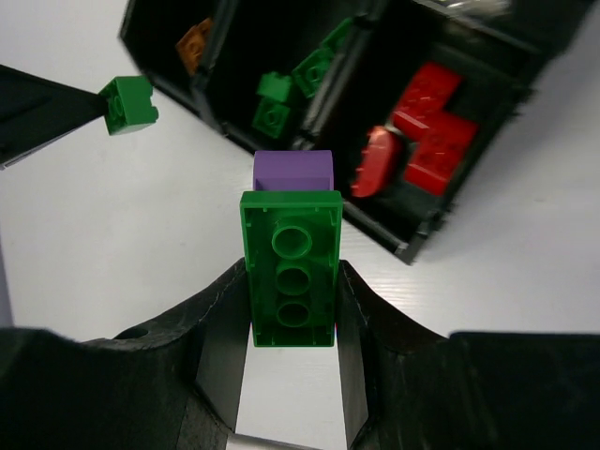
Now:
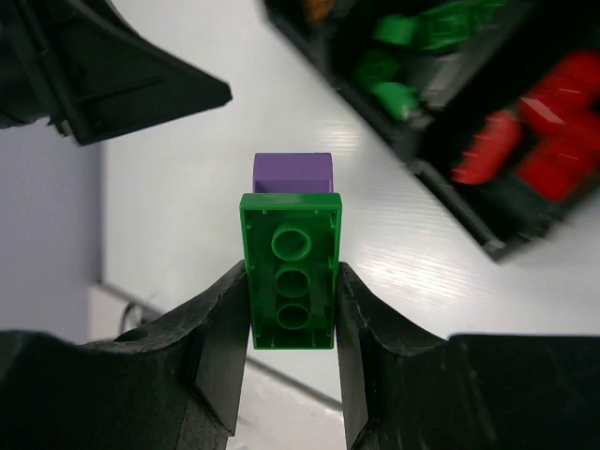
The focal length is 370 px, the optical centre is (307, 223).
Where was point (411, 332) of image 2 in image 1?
on the gripper
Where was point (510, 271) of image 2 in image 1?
[421, 269]
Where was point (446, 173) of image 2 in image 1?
[346, 191]
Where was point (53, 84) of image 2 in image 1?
moved
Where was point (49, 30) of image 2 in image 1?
moved
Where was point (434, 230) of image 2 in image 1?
[349, 247]
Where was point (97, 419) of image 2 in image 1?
on the gripper
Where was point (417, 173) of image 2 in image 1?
hidden
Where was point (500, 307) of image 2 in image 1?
[425, 305]
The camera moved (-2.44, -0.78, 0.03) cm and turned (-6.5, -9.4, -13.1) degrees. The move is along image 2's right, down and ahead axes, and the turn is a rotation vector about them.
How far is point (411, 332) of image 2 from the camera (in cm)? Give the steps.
Match in image 1: it moves with the camera, so can't triangulate
Estimated depth ≈ 7.7 cm
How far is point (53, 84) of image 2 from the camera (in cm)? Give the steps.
Match in image 1: it moved, so can't triangulate
Estimated depth ≈ 19.0 cm
